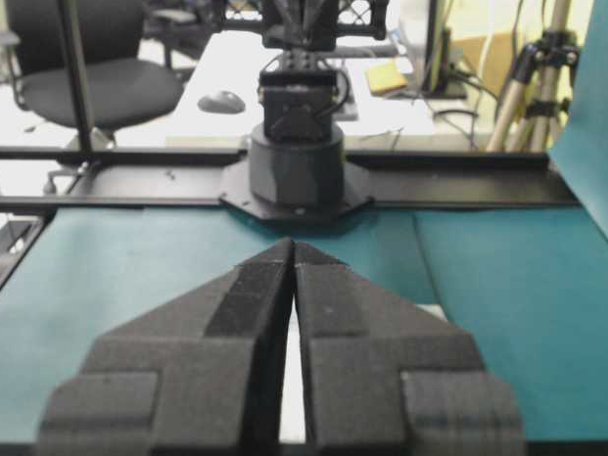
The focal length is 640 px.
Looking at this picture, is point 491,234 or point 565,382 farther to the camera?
point 491,234

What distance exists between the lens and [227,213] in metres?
0.80

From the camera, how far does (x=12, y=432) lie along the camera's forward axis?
488 mm

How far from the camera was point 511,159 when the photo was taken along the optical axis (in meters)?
0.92

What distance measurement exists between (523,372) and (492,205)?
0.31 m

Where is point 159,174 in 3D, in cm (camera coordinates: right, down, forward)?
(-20.1, -7.4, 88.3)

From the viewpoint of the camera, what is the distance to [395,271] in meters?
0.69

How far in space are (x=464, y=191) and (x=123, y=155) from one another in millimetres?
478

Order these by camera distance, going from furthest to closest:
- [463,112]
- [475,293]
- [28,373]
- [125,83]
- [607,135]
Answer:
1. [125,83]
2. [463,112]
3. [607,135]
4. [475,293]
5. [28,373]

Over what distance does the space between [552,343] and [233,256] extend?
1.115ft

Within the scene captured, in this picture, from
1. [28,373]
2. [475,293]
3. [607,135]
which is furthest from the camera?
[607,135]

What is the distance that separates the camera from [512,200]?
2.747 ft

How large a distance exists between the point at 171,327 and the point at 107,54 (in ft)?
7.00

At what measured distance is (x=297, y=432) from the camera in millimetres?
489

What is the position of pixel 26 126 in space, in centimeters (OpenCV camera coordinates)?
(-111.3, -40.7, 255.6)

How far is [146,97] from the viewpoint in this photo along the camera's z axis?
1.80m

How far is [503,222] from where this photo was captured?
784 mm

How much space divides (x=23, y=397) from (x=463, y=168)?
0.65 metres

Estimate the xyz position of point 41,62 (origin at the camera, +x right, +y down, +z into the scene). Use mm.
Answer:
(-839, -531, 2037)

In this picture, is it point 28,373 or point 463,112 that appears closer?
point 28,373

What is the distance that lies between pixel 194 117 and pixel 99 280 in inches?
23.06

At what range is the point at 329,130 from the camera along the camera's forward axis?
2.362 ft

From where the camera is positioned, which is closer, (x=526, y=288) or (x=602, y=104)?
(x=526, y=288)
